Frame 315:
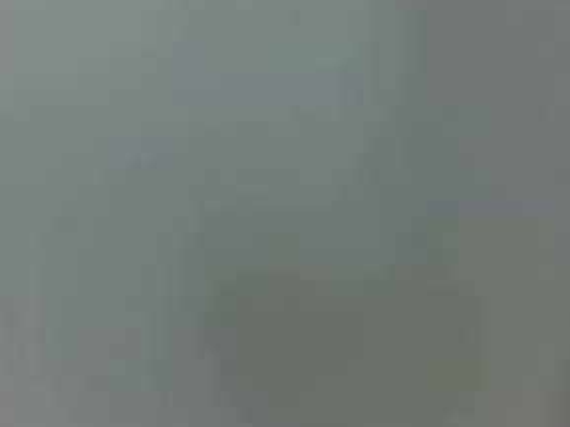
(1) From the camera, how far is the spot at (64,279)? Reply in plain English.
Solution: The spot at (64,279) lies at roughly 0.165 m from the camera.
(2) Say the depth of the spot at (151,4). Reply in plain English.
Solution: The image puts the spot at (151,4) at a depth of 0.167 m.
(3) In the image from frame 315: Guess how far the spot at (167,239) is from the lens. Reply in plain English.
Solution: The spot at (167,239) sits 0.166 m from the camera.
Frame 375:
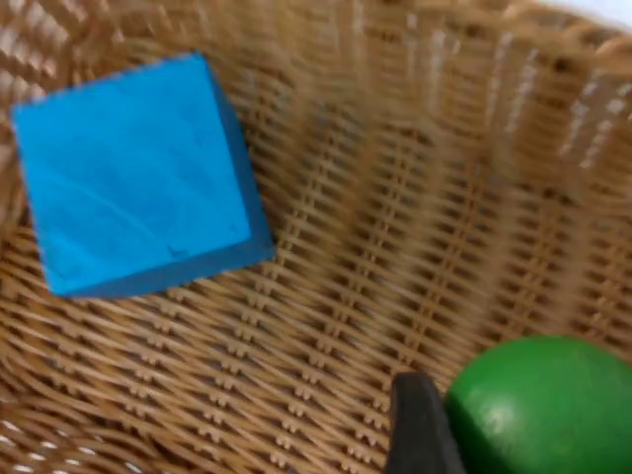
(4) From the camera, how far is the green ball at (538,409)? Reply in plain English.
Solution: From the lens, the green ball at (538,409) is about 0.097 m away.
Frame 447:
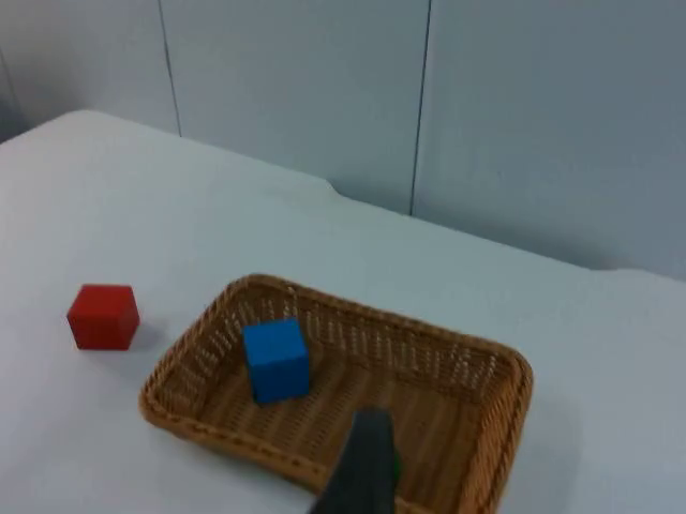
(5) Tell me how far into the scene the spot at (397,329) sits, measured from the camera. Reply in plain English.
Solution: As far as I can tell, the spot at (397,329) is 0.595 m from the camera.
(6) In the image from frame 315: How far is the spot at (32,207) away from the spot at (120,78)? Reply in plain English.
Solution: The vector from the spot at (32,207) to the spot at (120,78) has a length of 0.022 m.
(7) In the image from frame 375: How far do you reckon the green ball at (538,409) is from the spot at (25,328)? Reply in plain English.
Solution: distance from the green ball at (538,409) to the spot at (25,328) is roughly 0.161 m
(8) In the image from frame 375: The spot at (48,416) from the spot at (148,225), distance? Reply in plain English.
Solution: The spot at (48,416) and the spot at (148,225) sit about 0.082 m from each other.
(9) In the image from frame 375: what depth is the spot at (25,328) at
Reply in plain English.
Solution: The estimated depth of the spot at (25,328) from the camera is 0.194 m.
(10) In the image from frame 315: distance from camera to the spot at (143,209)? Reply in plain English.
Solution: The spot at (143,209) lies at roughly 0.166 m from the camera.
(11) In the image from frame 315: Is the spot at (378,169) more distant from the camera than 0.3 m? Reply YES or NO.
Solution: NO.
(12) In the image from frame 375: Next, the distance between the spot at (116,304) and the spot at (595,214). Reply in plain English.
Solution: Measured point to point, the spot at (116,304) and the spot at (595,214) are 0.155 m apart.
